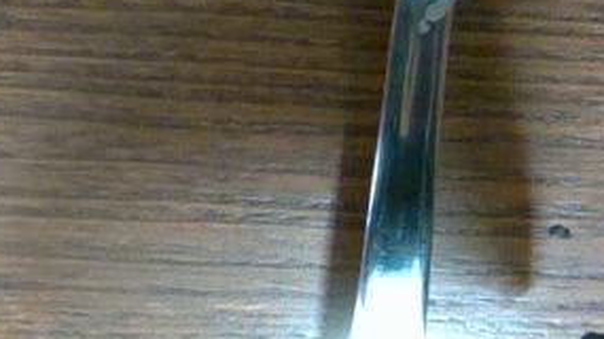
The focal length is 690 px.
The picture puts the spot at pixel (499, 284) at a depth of 114 mm.
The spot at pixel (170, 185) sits 103 mm from the camera.
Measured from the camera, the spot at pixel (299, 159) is 104 mm away.
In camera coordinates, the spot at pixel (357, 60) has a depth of 100 mm.
